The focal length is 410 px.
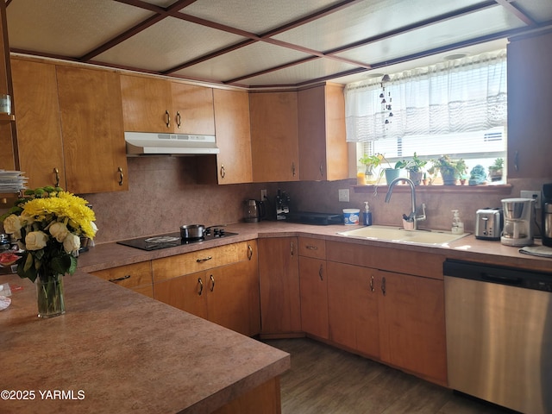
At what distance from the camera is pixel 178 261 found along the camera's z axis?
2.78 meters

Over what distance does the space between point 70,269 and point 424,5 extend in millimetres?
1834

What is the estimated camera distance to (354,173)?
3531 mm

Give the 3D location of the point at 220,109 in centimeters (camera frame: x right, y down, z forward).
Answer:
(-45, -79, 334)

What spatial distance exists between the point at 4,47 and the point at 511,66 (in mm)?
2518

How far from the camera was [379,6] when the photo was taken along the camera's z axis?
185 cm

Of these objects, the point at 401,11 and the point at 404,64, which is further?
the point at 404,64

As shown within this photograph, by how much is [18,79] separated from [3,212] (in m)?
0.84

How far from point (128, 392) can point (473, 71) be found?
9.13ft

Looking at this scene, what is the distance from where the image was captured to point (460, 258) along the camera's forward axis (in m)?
2.29

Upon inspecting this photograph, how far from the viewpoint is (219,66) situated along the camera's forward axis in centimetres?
283

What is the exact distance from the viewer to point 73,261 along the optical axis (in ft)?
4.53

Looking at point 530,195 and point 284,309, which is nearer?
point 530,195

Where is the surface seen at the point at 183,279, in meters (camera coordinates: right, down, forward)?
(-0.63, 0.49, 2.80)

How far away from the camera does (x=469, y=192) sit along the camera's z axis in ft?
9.14

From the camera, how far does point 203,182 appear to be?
3.49 m

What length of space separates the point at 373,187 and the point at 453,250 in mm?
1158

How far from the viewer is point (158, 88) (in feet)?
9.76

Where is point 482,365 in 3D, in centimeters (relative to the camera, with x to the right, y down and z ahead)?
(113, 87, 224)

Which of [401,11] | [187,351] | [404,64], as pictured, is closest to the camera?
[187,351]

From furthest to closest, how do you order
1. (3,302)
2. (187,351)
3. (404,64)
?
(404,64)
(3,302)
(187,351)

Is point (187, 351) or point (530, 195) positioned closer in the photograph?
point (187, 351)

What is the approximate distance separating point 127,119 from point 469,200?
242cm
